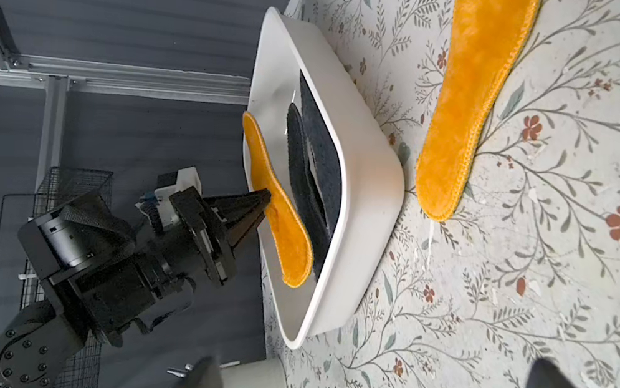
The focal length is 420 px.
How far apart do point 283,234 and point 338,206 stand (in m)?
0.09

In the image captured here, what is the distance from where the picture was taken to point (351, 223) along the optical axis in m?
0.35

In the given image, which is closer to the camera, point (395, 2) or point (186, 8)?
point (395, 2)

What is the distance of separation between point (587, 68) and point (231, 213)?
1.255 ft

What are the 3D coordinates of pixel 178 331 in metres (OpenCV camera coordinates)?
(-0.234, 0.231, 0.862)

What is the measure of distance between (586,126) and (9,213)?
0.90 m

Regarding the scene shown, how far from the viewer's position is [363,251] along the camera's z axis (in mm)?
383

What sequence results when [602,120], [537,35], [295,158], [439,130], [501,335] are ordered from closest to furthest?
[602,120] → [537,35] → [501,335] → [439,130] → [295,158]

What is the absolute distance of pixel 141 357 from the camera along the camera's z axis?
0.84 meters

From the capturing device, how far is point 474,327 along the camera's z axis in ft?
0.99

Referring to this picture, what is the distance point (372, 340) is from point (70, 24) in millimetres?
705

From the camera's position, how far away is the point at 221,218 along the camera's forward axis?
481 mm

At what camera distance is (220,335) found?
886mm

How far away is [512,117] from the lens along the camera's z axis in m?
0.26

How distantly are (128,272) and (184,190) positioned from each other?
8.9 cm

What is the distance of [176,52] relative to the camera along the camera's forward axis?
0.88 metres

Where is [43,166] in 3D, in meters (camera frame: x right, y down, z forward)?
(-0.476, -0.054, 0.854)

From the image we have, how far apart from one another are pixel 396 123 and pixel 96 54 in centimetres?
69.8

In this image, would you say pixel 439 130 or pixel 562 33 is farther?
pixel 439 130

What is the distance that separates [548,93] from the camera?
0.752 feet

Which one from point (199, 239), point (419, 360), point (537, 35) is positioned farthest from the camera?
point (199, 239)

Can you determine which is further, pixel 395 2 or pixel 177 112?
pixel 177 112

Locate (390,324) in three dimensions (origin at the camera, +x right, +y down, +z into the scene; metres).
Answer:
(0.080, 0.116, 0.415)
